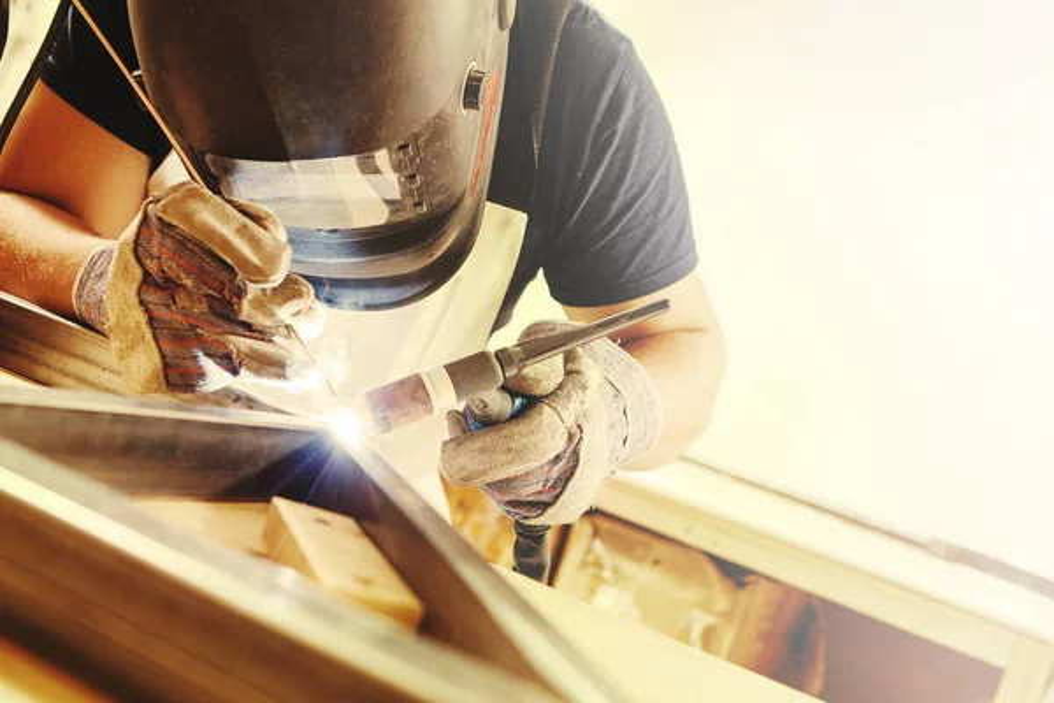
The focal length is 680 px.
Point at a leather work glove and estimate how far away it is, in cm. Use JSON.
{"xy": [195, 294], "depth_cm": 50.3}
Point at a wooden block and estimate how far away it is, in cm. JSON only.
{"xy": [338, 559], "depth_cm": 36.1}
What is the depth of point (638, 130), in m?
0.73
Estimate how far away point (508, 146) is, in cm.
75.1
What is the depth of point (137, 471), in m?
0.38
